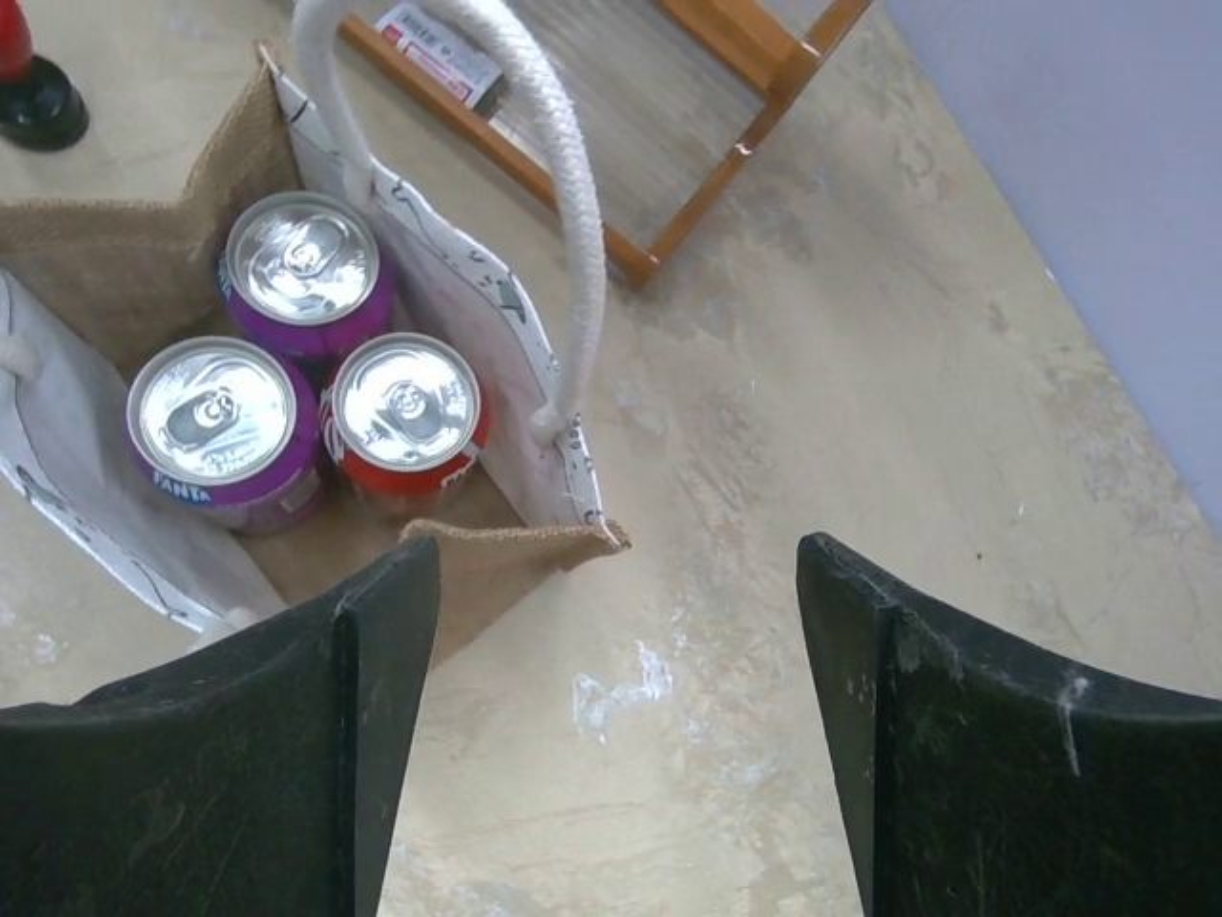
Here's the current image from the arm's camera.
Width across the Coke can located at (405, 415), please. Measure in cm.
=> roughly 6.2 cm
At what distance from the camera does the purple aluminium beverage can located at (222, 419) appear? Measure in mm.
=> Depth: 262 mm.
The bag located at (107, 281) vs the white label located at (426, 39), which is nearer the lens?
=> The bag is closest.
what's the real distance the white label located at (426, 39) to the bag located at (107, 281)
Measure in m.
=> Just about 0.236 m.
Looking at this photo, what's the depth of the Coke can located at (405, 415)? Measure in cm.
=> About 27.9 cm.
